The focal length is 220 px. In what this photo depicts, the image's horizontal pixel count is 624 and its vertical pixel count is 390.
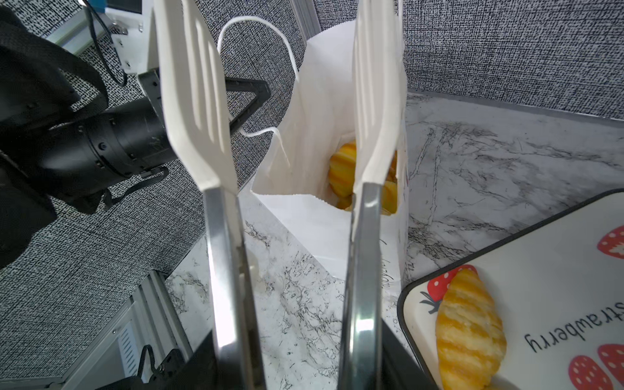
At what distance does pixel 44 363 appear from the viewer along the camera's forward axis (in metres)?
0.48

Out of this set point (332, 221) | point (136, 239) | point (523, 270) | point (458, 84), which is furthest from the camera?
point (136, 239)

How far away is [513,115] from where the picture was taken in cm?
40.4

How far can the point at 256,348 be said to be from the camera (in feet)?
0.21

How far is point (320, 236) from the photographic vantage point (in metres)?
0.22

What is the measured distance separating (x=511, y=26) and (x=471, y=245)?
1.150 ft

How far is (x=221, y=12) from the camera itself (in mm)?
474

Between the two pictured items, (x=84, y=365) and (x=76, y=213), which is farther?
(x=84, y=365)

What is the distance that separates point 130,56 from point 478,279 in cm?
44.5

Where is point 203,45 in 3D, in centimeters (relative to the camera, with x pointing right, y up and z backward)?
(-3.6, 4.8, -7.9)

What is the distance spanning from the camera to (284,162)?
22.3cm

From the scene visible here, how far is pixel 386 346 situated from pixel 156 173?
0.22 m

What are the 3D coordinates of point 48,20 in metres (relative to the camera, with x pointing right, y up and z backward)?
(-0.377, 0.232, -0.322)

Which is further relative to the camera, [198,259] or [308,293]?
[198,259]

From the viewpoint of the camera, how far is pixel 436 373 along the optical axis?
270mm

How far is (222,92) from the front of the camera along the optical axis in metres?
0.08

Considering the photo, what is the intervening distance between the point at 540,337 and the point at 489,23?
0.45 meters

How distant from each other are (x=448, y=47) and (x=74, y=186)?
0.61 metres

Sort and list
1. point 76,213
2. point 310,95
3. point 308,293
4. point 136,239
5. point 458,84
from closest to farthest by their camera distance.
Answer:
point 310,95, point 308,293, point 76,213, point 458,84, point 136,239

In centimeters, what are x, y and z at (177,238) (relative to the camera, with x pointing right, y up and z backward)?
(-33.7, -12.8, -59.1)

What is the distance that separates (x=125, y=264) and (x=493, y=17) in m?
0.89

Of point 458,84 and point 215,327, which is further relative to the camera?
point 458,84

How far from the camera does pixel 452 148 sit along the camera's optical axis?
420 mm
